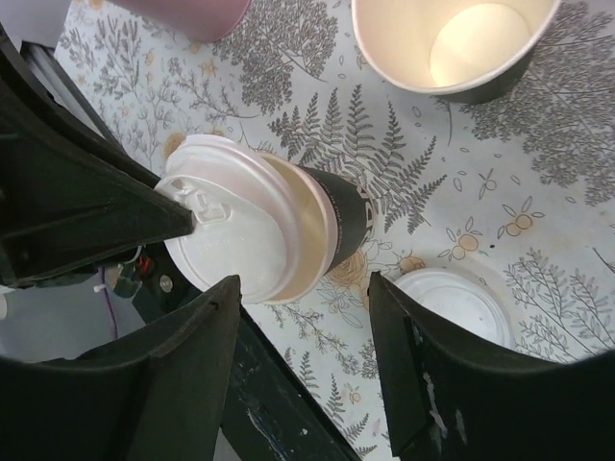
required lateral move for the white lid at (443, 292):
right
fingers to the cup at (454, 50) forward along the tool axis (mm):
171
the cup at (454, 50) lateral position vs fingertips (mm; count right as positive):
+97
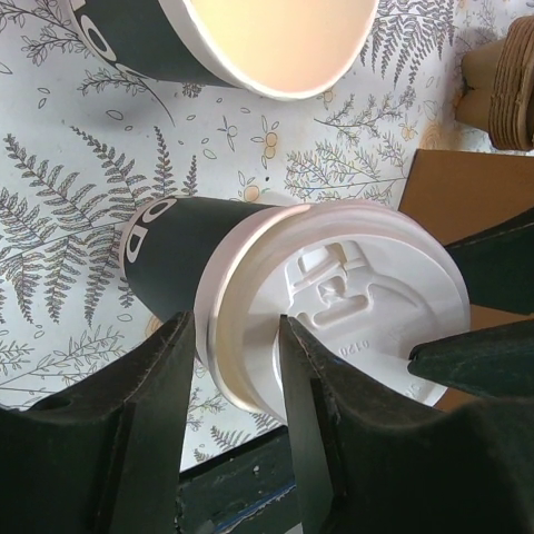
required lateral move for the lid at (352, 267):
right
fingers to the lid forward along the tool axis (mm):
13
